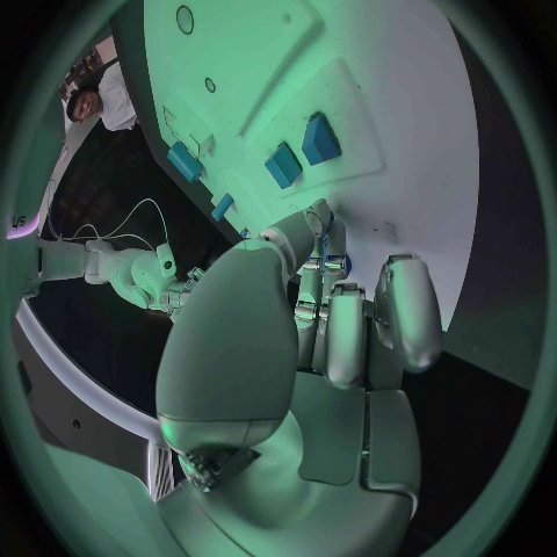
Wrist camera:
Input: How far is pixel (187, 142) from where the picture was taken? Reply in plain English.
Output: Seen from the camera, pixel (187, 142) lies at a depth of 15.9 cm.
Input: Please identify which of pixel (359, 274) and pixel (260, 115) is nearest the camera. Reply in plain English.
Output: Comparing pixel (359, 274) and pixel (260, 115), the smaller distance from the camera belongs to pixel (260, 115).
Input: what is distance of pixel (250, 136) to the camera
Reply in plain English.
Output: Pixel (250, 136) appears at a camera distance of 12.3 cm.
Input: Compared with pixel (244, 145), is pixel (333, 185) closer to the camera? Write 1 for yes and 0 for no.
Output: 1
